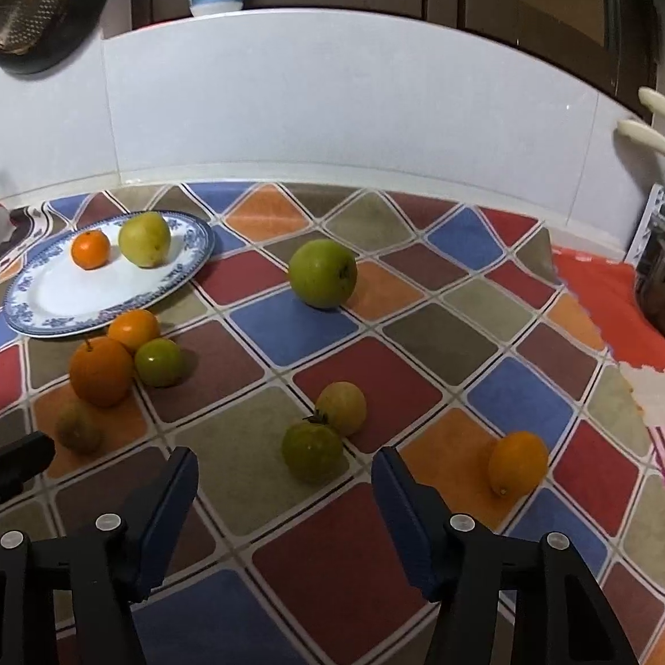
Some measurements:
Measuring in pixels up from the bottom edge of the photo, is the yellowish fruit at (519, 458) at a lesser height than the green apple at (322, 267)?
yes
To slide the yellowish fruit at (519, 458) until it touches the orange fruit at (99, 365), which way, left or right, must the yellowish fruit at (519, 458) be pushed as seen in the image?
left
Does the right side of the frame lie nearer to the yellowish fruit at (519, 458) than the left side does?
yes
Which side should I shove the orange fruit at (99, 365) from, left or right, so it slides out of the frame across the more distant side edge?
left
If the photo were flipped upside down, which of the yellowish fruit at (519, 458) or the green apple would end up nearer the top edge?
the yellowish fruit
